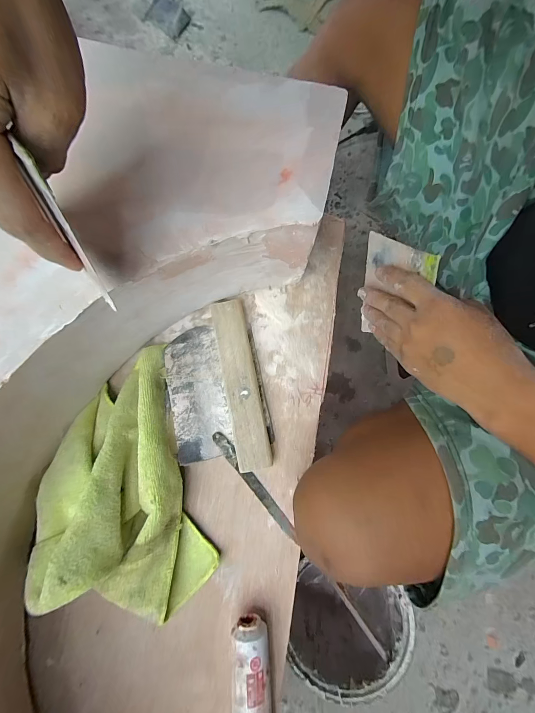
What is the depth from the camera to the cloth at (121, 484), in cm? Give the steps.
Opposite edges: (156, 345), (156, 623)
Physical span parallel to the image plane ≈ 28.3 cm
Apparent span = 623 − 345 = 278 px
Focal length ≈ 300 px
Distance from the camera = focal length × physical span / apparent span = 300 × 28.3 / 278 = 30.5 cm
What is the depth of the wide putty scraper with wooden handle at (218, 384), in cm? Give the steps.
Opposite edges: (218, 301), (244, 472)
Physical span parallel to the image plane ≈ 20.3 cm
Apparent span = √((244 − 218)² + (472 − 301)²) = 173 px
Distance from the camera = focal length × physical span / apparent span = 300 × 20.3 / 173 = 35.2 cm
